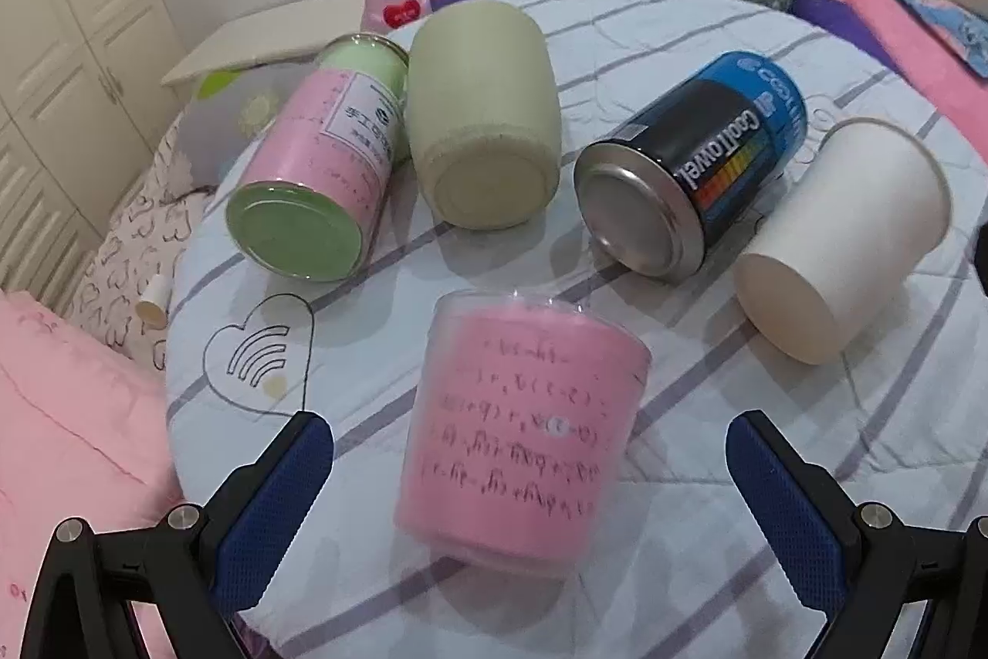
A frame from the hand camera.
### Jaw opening for the pink cup near 529,392, in cm?
I'd estimate 5.6 cm.

### How far away from the viewer does the pink cup near 529,392 sit, in cm?
Around 11.1 cm.

